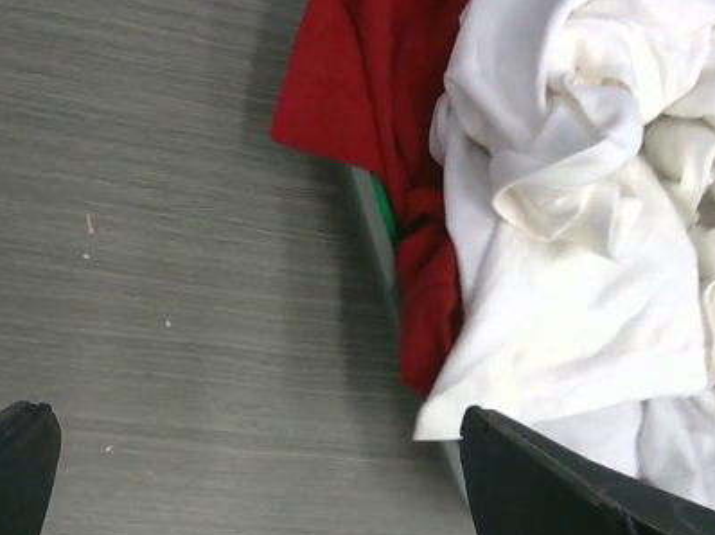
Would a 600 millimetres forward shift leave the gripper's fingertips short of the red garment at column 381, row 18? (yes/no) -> no
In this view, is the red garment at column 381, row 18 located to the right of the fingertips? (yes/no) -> yes
